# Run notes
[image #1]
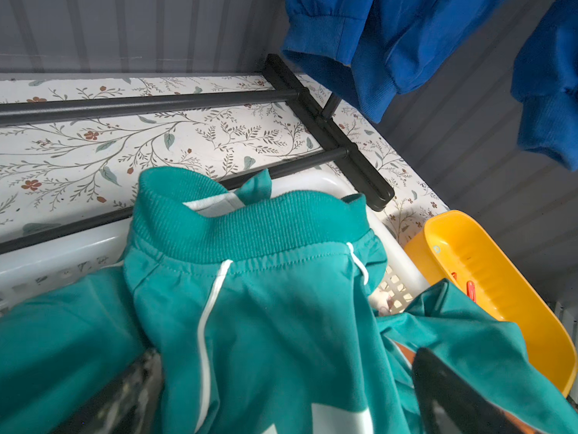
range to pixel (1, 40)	32.0 cm
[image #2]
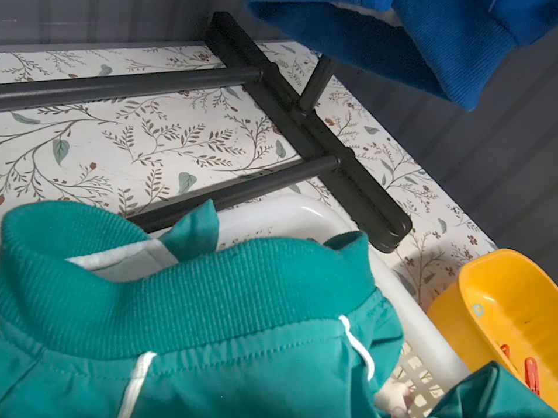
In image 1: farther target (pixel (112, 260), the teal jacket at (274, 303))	pixel (112, 260)
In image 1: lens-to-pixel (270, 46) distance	57.2 cm
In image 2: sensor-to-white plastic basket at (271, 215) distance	27.2 cm
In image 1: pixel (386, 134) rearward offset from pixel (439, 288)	45.9 cm
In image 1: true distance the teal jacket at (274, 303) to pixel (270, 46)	59.2 cm
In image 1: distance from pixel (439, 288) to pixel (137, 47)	53.5 cm
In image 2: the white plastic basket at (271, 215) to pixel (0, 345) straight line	17.5 cm
